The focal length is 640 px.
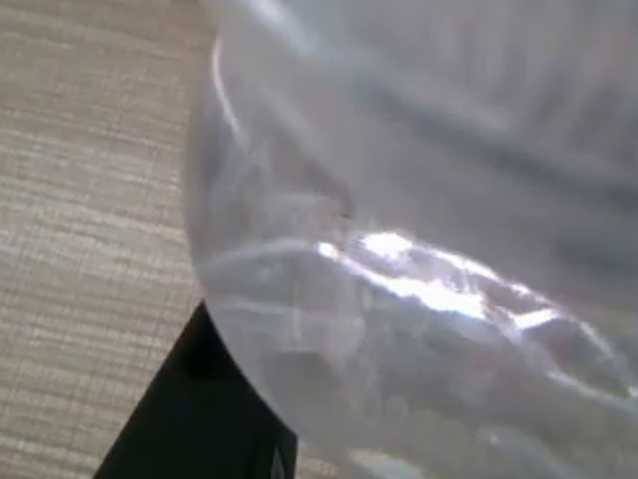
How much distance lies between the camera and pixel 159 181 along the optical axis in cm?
22.0

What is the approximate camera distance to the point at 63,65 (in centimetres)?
24.0

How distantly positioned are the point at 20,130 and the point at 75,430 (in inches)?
4.10

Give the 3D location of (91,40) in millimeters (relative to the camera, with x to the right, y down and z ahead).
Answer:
(-81, -73, 242)

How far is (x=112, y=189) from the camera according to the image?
0.727 feet

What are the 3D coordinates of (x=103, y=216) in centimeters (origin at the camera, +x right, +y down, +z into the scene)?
(-6.9, -0.8, 21.8)

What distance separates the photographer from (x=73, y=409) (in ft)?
0.656

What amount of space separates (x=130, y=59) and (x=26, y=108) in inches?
1.53

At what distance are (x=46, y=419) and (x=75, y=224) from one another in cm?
6.0

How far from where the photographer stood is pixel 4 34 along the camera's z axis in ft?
0.811

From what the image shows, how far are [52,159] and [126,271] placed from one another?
1.96 inches

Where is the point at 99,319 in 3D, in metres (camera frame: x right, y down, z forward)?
(-0.066, 0.024, 0.208)

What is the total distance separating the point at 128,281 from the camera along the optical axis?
211mm

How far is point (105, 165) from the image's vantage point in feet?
0.737

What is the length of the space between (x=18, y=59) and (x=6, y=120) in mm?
25

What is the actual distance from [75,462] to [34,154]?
10.2cm

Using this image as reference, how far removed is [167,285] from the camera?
0.684 feet

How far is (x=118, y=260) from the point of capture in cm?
21.3
